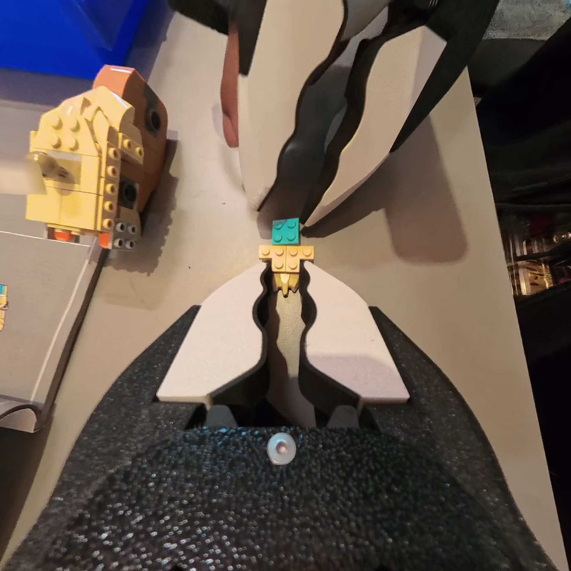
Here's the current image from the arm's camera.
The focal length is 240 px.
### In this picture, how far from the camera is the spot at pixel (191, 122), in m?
0.175 metres.

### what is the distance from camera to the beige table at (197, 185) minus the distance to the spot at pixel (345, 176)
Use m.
0.044 metres.

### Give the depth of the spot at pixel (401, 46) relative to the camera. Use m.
0.093 metres.

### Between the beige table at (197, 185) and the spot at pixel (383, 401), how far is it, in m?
0.165 metres.

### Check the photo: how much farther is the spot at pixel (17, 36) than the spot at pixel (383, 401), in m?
0.095 metres.

